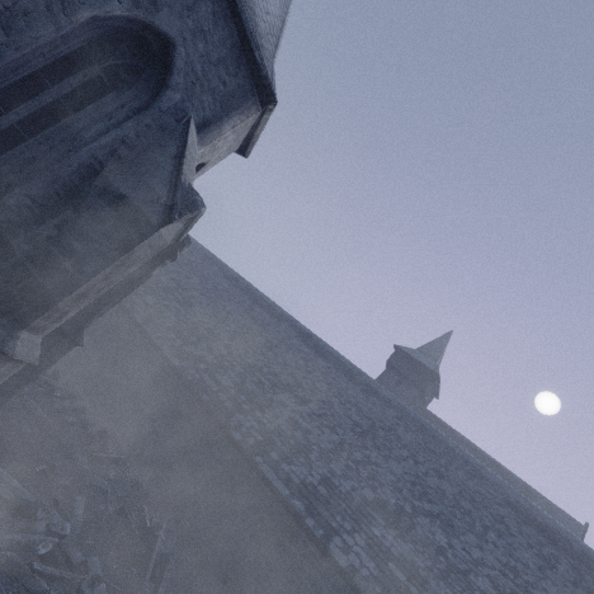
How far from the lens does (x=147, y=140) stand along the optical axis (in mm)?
6155

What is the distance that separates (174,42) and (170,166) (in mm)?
1682

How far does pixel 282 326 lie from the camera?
23.3 meters

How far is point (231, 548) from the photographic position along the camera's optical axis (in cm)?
1198

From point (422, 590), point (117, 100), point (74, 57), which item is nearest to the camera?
point (74, 57)

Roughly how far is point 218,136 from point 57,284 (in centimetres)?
344

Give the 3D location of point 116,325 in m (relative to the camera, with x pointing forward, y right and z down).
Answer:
(18.58, -7.91, 1.20)

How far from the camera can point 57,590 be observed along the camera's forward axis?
606 cm

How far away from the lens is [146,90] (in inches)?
233

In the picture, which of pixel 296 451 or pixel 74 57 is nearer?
pixel 74 57

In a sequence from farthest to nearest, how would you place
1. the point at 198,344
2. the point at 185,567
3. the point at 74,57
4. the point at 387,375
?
the point at 387,375 → the point at 198,344 → the point at 185,567 → the point at 74,57

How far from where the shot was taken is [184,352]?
17.2 m

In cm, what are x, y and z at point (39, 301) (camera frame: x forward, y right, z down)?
(545, -328, 4)

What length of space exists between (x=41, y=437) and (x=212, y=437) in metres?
5.73

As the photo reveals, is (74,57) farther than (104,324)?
No

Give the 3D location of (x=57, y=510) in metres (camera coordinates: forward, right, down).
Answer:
(7.71, -4.21, 3.77)

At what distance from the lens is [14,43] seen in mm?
4557

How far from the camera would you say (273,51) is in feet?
23.2

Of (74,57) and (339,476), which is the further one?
(339,476)

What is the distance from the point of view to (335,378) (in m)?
19.8

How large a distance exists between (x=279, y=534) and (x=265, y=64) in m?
11.8

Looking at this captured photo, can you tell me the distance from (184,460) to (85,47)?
12191 mm

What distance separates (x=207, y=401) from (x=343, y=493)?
18.3 ft
